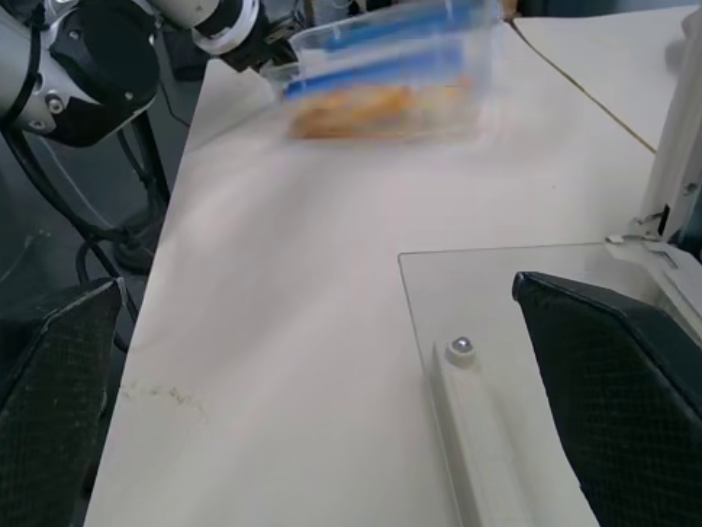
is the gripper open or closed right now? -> It's open, with the two dark fingers spread wide apart.
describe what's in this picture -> A wrist camera looks over a white work surface between two dark gripper fingers, with a robot arm at the top left next to a blurry clear and blue item with something orange in it.
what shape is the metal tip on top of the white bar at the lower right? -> Rounded, like a small dome
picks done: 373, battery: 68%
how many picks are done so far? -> 373 picks are done so far.
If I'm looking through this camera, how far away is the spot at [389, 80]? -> roughly 0.491 m
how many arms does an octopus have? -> Eight arms
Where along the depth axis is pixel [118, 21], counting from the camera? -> roughly 0.318 m
